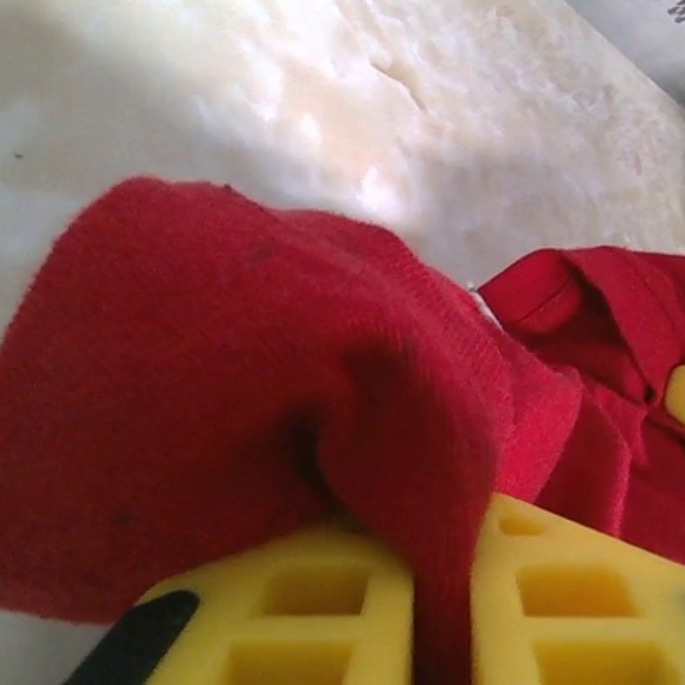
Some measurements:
hand lateral shift for the red cloth seen at [243, 376] = 2.1 centimetres left
wrist cam up-down from the tool axis to the red cloth seen at [243, 376] = 3.1 centimetres up
